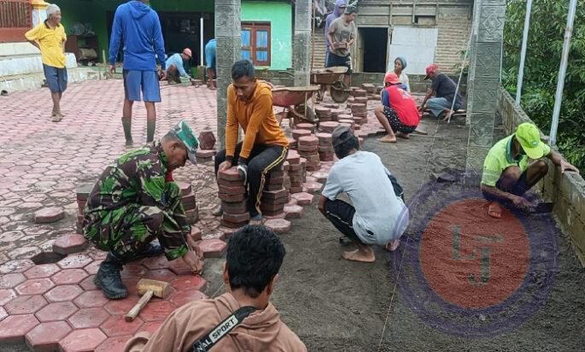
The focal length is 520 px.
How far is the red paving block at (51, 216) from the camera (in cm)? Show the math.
Opposite edges: (33, 217), (65, 213)
True size ≈ 27.6 cm
Size in the image = √((65 − 33)² + (217 − 213)²) = 32 px
Depth = focal length × true size ÷ size in the image = 520 × 27.6 ÷ 32 = 448.5 cm
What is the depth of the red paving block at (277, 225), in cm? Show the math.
Opposite edges: (264, 224), (291, 224)
True size ≈ 24.5 cm
Size in the image = 291 − 264 = 27 px
Depth = focal length × true size ÷ size in the image = 520 × 24.5 ÷ 27 = 471.9 cm
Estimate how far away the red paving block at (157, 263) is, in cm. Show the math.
Opposite edges: (143, 264), (169, 261)
True size ≈ 19.6 cm
Size in the image = √((169 − 143)² + (264 − 261)²) = 26 px
Depth = focal length × true size ÷ size in the image = 520 × 19.6 ÷ 26 = 392.0 cm
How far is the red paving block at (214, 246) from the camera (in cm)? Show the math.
Opposite edges: (198, 244), (226, 244)
True size ≈ 22.5 cm
Size in the image = 226 − 198 = 28 px
Depth = focal length × true size ÷ size in the image = 520 × 22.5 ÷ 28 = 417.9 cm
